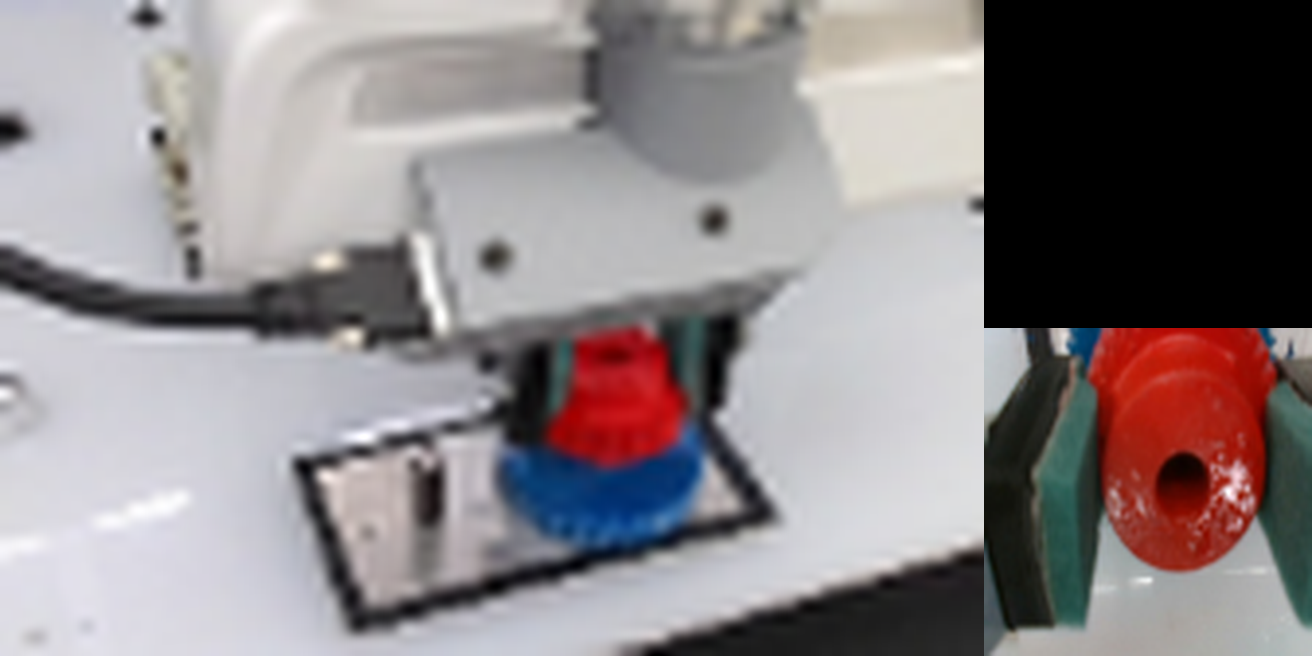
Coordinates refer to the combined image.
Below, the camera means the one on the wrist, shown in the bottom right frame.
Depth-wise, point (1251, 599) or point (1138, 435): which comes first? point (1138, 435)
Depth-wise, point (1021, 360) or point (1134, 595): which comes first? point (1021, 360)
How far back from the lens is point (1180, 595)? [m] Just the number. 0.39
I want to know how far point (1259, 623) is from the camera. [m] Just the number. 0.41
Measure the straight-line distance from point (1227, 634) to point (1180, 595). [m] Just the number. 0.11
